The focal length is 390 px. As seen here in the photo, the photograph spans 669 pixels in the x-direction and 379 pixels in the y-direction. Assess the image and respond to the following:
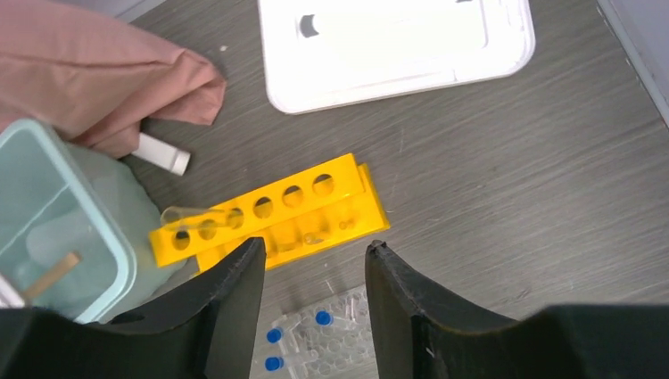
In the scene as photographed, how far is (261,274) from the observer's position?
0.451 feet

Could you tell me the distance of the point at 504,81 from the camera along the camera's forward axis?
42.5 centimetres

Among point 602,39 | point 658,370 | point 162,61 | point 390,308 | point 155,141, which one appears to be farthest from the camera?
point 155,141

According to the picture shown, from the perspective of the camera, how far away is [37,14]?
0.902 ft

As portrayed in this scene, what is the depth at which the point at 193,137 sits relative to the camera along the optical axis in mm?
493

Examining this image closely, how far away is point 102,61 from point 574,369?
1.236ft

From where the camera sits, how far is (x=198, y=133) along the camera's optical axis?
492mm

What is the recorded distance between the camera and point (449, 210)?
42.5 centimetres

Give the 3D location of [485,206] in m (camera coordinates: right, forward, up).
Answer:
(0.161, 0.418, -0.018)

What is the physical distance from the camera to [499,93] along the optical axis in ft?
1.392

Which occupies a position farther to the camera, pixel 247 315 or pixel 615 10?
pixel 615 10

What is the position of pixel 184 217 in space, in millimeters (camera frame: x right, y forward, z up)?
(-155, 390, -28)

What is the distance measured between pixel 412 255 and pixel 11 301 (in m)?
0.362

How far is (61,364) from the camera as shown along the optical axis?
37 millimetres

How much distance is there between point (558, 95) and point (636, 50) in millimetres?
82

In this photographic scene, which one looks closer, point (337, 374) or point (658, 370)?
point (658, 370)

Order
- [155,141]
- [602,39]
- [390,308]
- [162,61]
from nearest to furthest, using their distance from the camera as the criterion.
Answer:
[390,308]
[162,61]
[602,39]
[155,141]

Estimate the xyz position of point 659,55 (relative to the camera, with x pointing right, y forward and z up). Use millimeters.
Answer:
(315, 387, 130)

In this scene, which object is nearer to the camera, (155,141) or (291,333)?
(291,333)

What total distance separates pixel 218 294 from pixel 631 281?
443mm

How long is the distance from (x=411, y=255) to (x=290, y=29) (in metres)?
0.303

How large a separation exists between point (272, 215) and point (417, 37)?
26.0 centimetres

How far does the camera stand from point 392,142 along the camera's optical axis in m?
0.443
